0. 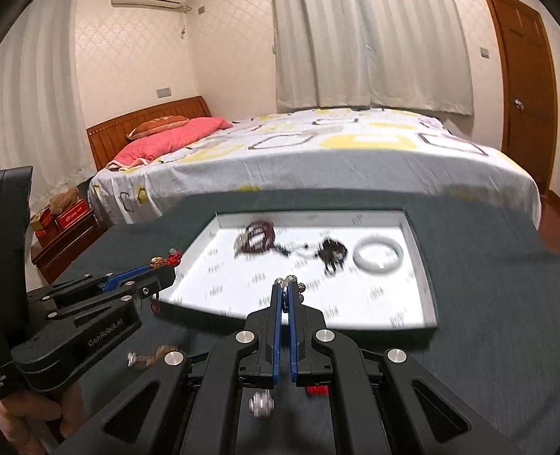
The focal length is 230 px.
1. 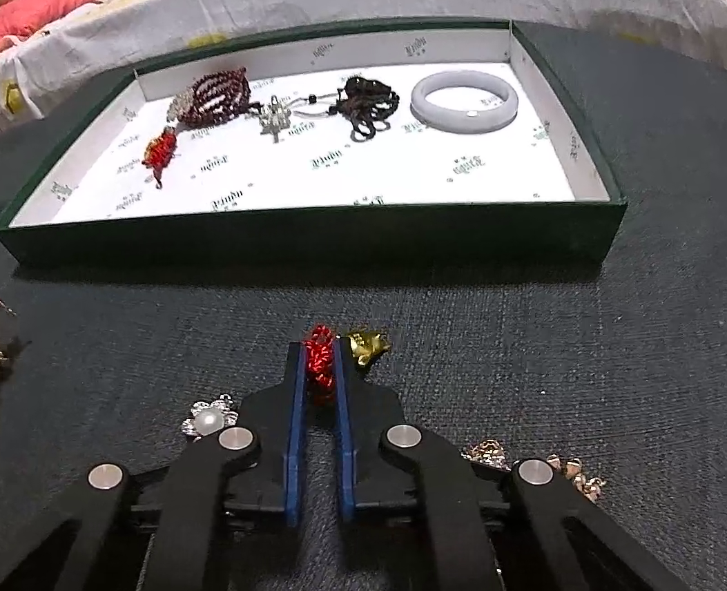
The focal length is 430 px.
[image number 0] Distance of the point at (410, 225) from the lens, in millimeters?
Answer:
286 millimeters
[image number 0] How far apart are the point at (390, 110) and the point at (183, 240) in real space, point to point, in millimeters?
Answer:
1723 millimeters
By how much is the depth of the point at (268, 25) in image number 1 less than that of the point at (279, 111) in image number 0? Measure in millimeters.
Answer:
1416 millimeters
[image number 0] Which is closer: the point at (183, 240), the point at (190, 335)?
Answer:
the point at (190, 335)
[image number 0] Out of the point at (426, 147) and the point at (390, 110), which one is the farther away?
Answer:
the point at (390, 110)
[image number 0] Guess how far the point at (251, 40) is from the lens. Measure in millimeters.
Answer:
1582 millimeters
